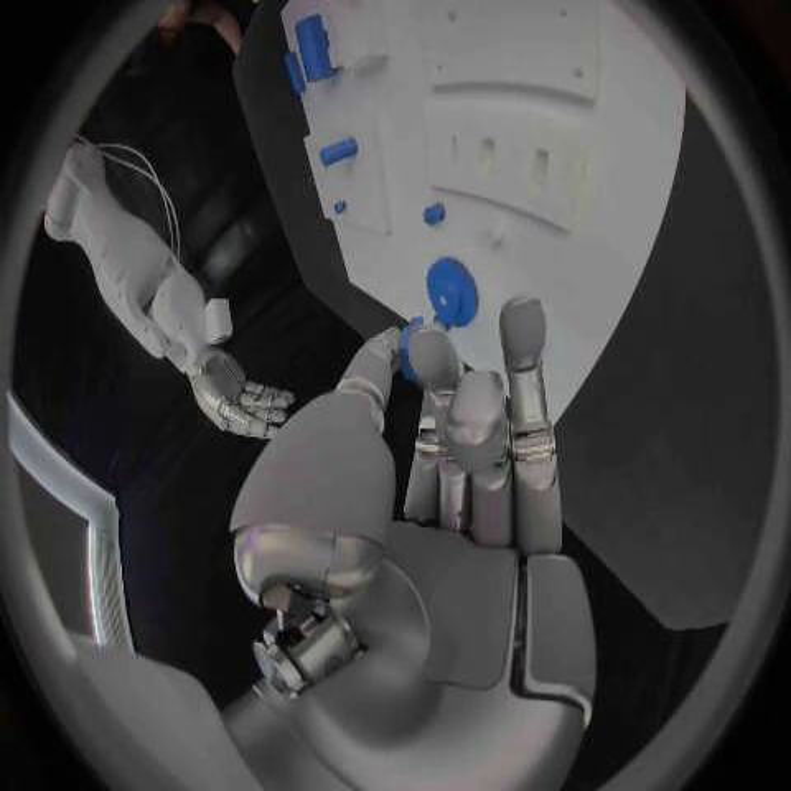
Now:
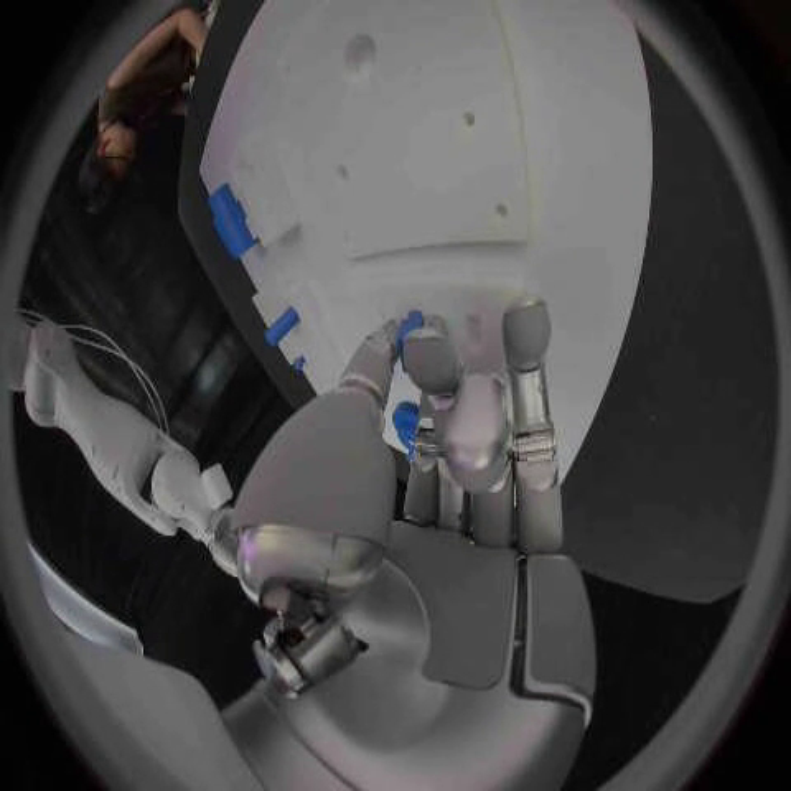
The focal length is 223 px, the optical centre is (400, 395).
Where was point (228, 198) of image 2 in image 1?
[315, 27]
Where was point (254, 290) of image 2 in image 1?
[307, 132]
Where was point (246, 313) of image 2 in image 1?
[285, 170]
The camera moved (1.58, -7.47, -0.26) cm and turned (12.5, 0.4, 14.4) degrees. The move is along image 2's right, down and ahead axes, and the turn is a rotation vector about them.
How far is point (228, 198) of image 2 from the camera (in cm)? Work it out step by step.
Same point in image 1: (315, 27)
Lens distortion: too large to triangulate
Depth ≈ 13.6 cm
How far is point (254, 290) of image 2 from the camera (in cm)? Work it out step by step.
Same point in image 1: (307, 132)
Lens distortion: too large to triangulate
Depth ≈ 27.7 cm
